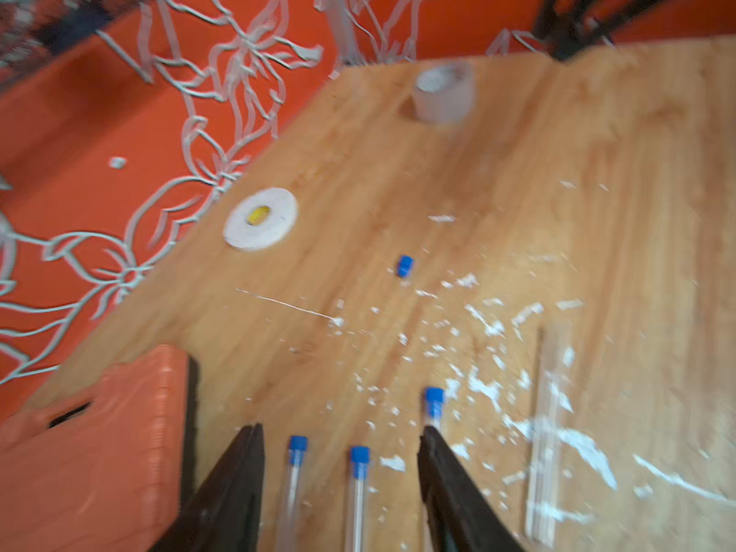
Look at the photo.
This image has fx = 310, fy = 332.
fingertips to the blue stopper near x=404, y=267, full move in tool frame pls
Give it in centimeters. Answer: 6.7 centimeters right, 6.8 centimeters down, 24.4 centimeters forward.
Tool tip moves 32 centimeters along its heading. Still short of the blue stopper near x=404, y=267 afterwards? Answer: Nope.
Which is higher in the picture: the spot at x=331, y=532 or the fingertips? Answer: The fingertips.
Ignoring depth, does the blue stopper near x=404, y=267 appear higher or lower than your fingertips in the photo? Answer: Higher.
